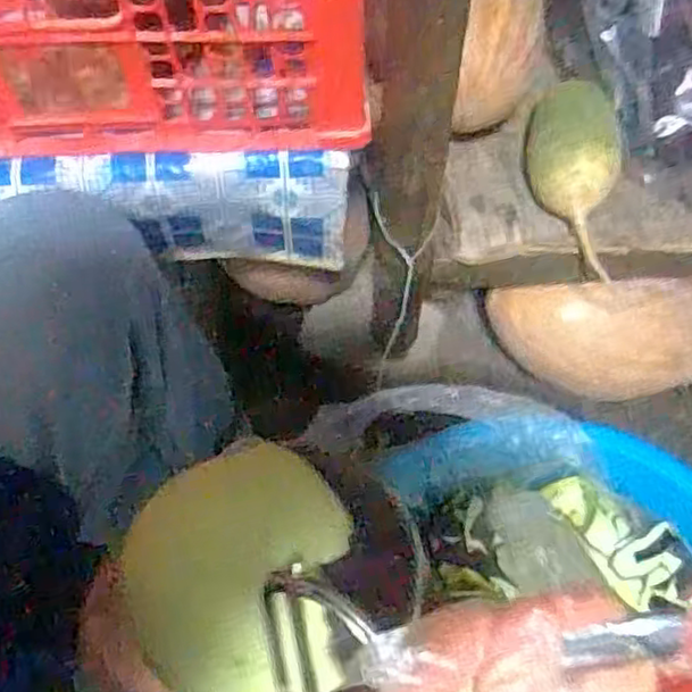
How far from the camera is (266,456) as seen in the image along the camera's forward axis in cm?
28.8

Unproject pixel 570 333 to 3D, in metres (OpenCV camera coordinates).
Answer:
(0.235, -0.013, 0.791)

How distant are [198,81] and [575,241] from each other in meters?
0.36

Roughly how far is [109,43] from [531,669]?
379 mm

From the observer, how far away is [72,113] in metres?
0.47

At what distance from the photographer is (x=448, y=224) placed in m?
0.63

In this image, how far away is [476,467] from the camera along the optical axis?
21.87 inches

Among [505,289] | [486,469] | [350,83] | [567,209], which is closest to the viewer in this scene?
[350,83]

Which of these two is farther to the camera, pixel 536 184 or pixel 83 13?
pixel 536 184

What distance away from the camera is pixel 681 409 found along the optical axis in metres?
0.88

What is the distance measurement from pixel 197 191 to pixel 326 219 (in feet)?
0.29

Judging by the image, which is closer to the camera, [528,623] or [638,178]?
[528,623]

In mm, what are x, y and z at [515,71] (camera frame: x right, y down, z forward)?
(137, -223, 619)

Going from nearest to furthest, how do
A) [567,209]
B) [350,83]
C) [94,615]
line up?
[94,615]
[350,83]
[567,209]

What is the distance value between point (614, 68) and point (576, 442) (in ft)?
1.07

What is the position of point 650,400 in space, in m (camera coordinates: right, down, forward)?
(0.356, 0.064, 0.883)

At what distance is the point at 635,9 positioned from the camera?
2.110 feet

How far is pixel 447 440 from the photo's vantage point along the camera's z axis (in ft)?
1.84

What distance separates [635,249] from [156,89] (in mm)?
438

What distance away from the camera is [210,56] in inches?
17.10

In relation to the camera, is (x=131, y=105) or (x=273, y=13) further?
(x=131, y=105)

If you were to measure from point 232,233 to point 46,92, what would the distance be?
147mm

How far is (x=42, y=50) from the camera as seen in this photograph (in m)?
0.43
